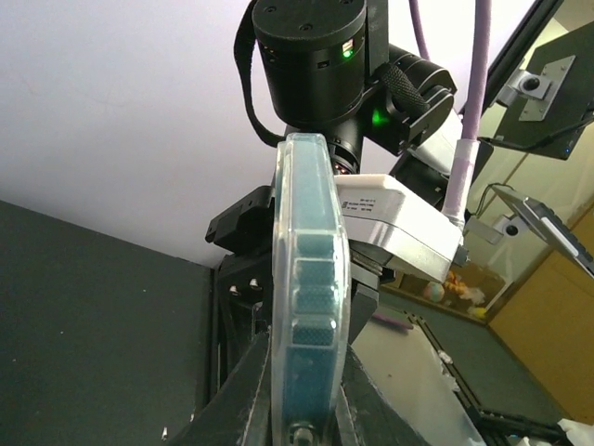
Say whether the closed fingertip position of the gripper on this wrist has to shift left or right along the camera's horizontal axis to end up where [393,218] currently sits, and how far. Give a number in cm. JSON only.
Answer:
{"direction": "right", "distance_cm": 3.6}

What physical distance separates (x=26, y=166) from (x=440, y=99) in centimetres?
67.5

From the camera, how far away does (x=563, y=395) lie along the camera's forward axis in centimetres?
283.2

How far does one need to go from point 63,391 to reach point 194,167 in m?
0.412

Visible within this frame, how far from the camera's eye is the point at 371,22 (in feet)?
0.643

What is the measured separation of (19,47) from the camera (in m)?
0.539

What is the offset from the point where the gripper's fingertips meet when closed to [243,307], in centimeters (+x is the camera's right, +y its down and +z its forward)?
(-3.1, 1.3, 11.0)

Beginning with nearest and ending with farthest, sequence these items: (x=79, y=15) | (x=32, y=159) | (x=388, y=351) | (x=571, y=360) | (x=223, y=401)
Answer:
(x=223, y=401)
(x=79, y=15)
(x=32, y=159)
(x=388, y=351)
(x=571, y=360)

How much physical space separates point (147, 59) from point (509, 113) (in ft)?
2.442

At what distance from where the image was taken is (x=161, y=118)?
62.2 centimetres

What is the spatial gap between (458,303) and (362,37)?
3.839 metres

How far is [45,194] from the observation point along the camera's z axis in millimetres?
646

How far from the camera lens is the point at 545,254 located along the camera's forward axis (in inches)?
130.58

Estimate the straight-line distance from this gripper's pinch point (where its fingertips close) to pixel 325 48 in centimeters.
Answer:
14.2

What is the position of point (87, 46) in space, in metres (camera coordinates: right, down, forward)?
(-0.323, -0.274, 0.553)

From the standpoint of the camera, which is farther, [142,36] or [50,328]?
[142,36]

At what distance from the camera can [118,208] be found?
685 millimetres

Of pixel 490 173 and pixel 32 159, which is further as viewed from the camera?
pixel 490 173

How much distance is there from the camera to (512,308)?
136.47 inches

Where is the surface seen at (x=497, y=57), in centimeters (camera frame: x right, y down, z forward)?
(37.1, -31.2, 66.8)

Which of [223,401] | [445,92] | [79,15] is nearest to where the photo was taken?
[223,401]

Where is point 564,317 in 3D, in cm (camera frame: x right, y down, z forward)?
(219.9, 75.5, 296.6)

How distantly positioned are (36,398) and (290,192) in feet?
1.398

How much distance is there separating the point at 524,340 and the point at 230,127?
11.833 ft

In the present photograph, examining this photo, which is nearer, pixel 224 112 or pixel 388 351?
pixel 224 112

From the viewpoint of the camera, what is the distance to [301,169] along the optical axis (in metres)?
0.079

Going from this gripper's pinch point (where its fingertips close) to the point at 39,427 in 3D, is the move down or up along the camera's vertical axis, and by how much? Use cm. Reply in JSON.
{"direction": "down", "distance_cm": 15.7}
